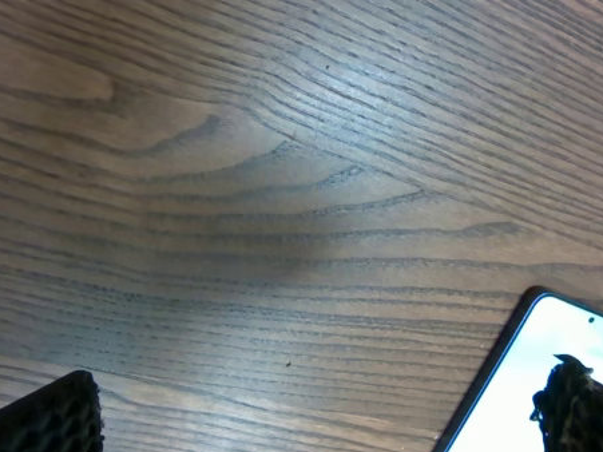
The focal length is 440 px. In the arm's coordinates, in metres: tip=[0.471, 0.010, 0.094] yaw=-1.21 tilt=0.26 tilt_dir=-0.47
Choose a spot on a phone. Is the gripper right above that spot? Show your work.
Phone: pixel (490, 449)
Spot straight below the gripper: (264, 254)
Error right in the image ≈ 0.123 m
Error up in the image ≈ -0.120 m
Image right, in the arm's axes = (cos(yaw), sin(yaw)) = (cos(-1.21), sin(-1.21)) = (0.353, -0.936)
Image up, in the arm's axes = (-sin(yaw), cos(yaw)) = (0.936, 0.353)
Move = error right · image right + error up · image up = 0.123 · (0.353, -0.936) + (-0.120) · (0.936, 0.353) = (-0.069, -0.157) m
Goal = tip + move = (0.471, 0.010) + (-0.069, -0.157) = (0.402, -0.147) m
Length of the move = √((-0.069)² + (-0.157)²) = 0.171 m
Lined up (within 0.02 m)? 0.171 ≥ 0.02, so no
